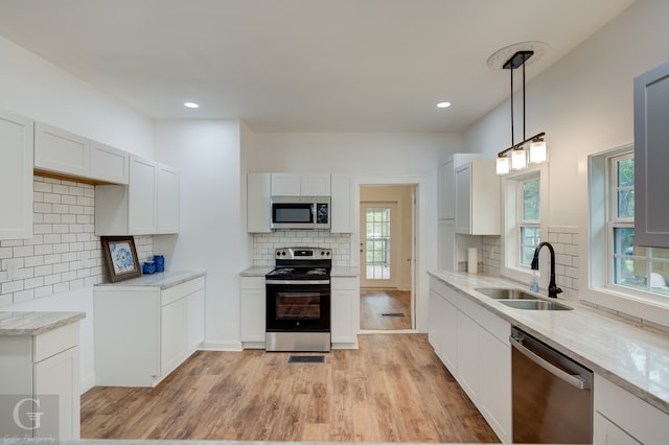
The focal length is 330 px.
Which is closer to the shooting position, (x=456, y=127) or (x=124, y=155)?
(x=124, y=155)

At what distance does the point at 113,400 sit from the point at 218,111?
9.37ft

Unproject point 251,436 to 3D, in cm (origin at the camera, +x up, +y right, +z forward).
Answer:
(-148, -58, 228)

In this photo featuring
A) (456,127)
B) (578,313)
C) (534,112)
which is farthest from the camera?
(456,127)

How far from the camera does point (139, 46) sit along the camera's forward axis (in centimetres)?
228

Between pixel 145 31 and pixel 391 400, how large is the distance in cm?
324

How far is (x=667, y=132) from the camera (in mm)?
1160

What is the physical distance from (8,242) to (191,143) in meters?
2.01

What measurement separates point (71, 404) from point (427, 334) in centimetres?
367

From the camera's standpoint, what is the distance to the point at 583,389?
1377 millimetres

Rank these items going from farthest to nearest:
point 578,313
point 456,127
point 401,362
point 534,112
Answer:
point 456,127 → point 401,362 → point 534,112 → point 578,313

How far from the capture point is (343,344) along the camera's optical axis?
3.86 meters

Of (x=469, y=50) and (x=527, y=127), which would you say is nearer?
(x=469, y=50)

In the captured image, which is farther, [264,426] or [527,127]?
[527,127]

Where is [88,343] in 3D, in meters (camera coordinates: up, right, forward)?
(-1.06, -2.15, 2.88)

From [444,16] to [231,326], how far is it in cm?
358

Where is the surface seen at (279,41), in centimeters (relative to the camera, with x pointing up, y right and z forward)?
(121, -37, 221)

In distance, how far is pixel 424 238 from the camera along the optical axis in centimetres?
436

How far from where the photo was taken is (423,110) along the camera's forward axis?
11.5ft

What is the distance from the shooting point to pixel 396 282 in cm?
730

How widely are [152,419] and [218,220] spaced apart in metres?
2.02

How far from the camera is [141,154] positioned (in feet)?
12.0

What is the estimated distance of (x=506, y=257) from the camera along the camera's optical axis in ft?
10.7
